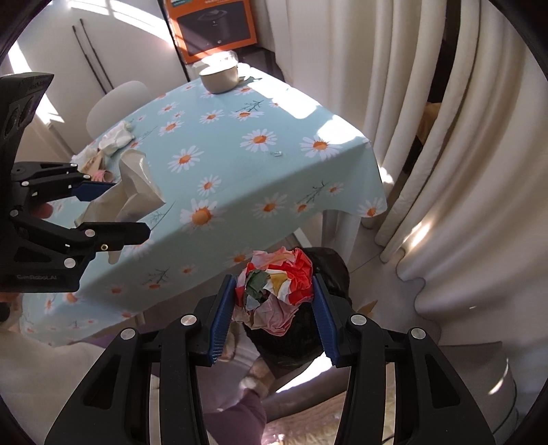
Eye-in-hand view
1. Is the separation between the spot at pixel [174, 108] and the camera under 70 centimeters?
Yes
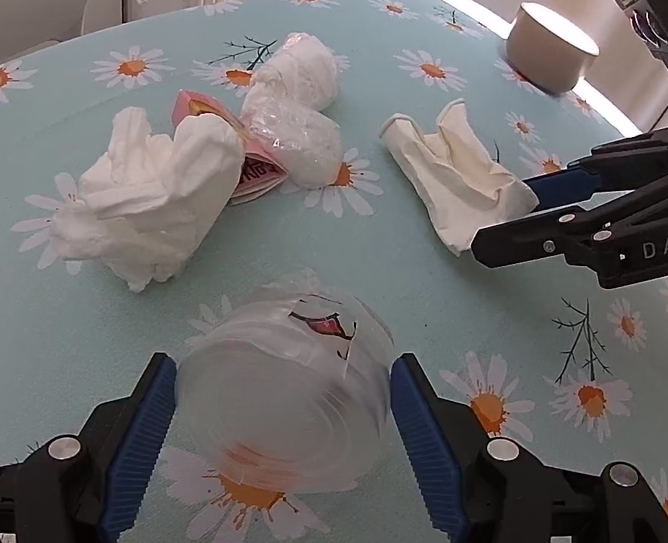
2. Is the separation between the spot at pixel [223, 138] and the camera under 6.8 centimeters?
No
